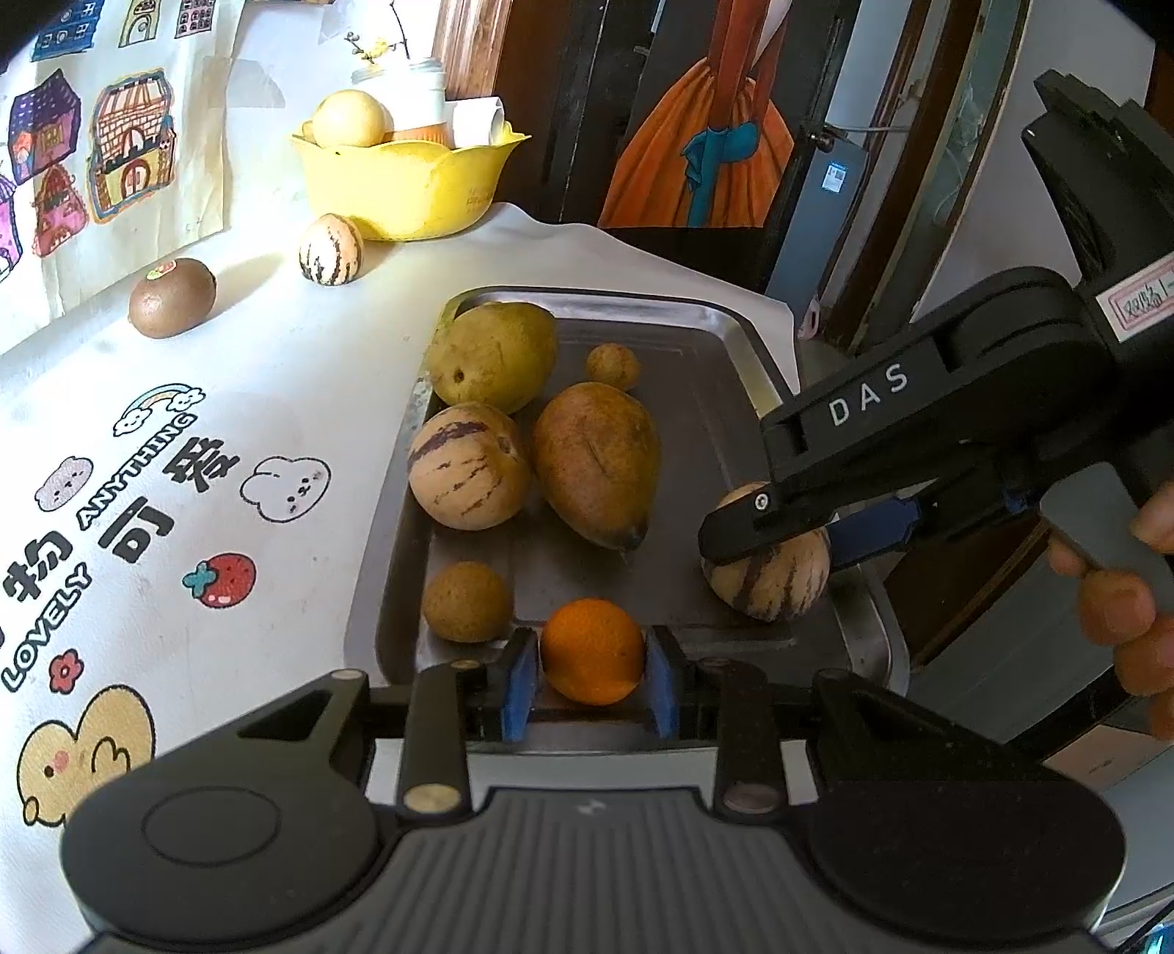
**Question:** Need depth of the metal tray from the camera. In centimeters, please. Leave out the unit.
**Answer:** 31.3

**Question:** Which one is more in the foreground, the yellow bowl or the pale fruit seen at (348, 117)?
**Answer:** pale fruit

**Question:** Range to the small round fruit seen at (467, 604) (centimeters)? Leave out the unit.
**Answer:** 16.7

